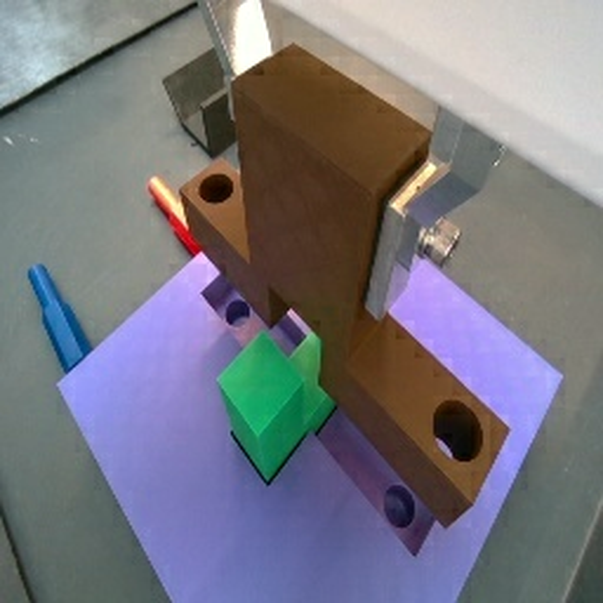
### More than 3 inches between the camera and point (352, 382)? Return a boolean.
True

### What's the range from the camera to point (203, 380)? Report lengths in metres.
0.235 metres, roughly.

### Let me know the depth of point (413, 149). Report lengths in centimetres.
Close to 11.2 centimetres.

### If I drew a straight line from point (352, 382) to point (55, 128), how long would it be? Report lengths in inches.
Roughly 17.9 inches.

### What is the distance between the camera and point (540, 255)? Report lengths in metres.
Looks like 0.344 metres.

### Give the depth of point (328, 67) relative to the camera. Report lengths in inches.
Roughly 5.3 inches from the viewpoint.

